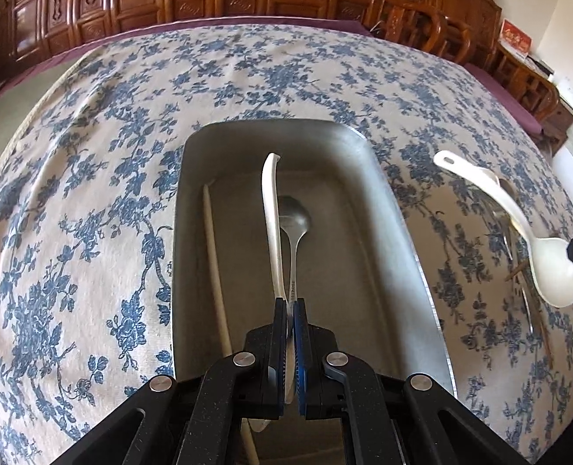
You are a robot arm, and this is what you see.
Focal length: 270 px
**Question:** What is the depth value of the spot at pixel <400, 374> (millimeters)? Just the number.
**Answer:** 145

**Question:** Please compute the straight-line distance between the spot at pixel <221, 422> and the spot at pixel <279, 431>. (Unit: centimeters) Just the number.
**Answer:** 10.0

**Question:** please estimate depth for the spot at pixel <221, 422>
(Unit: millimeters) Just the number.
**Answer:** 51

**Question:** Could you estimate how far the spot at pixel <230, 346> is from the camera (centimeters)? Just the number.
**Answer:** 14.6

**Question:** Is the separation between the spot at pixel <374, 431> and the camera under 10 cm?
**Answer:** yes

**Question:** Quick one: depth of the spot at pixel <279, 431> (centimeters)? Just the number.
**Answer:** 12.3

